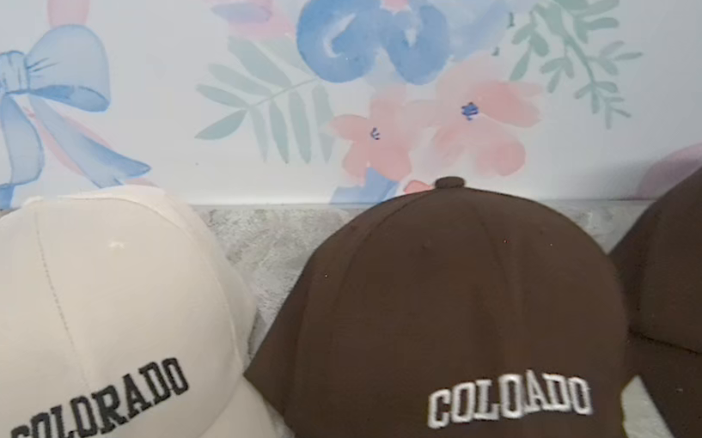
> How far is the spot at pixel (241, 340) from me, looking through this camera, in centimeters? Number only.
31.6
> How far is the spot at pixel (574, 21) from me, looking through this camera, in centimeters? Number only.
41.6
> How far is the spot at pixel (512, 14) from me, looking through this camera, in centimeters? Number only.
40.9
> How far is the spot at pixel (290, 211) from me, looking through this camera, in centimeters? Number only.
44.2
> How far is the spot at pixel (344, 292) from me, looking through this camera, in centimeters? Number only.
28.7
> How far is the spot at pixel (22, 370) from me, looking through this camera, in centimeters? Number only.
22.4
